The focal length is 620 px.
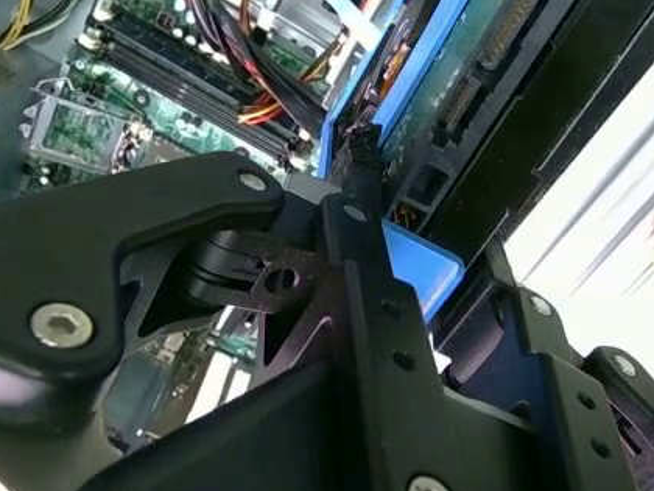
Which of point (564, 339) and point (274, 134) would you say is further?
point (274, 134)

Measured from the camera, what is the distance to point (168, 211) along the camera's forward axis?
0.302ft

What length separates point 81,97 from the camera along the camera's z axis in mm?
418

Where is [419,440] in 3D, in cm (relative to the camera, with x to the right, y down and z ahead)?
(1.1, 2.2, 7.0)

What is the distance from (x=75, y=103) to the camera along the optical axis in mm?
413

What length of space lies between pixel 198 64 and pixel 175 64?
0.049 feet

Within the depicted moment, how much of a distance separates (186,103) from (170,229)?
34.8cm

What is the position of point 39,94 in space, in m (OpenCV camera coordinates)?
(-0.182, -0.096, 0.403)

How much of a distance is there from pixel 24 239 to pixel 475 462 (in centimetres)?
6.2

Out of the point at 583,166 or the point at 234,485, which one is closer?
the point at 234,485

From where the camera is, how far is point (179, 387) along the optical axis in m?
0.464

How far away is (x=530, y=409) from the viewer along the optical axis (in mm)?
95

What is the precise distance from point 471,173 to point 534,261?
1.200 feet

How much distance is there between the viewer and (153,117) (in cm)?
42.9

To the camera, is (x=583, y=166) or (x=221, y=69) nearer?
(x=221, y=69)

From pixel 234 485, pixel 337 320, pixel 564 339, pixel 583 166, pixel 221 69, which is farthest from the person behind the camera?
pixel 583 166

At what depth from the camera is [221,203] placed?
9.9cm

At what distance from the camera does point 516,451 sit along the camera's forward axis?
8.4 centimetres

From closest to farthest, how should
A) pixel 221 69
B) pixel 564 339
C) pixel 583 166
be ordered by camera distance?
pixel 564 339
pixel 221 69
pixel 583 166

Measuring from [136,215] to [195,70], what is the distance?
33.5cm

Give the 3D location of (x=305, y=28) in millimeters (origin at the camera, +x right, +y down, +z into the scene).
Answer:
(-13, -140, 402)

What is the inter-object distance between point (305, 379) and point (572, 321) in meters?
0.461

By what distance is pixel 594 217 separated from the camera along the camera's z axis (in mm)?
447
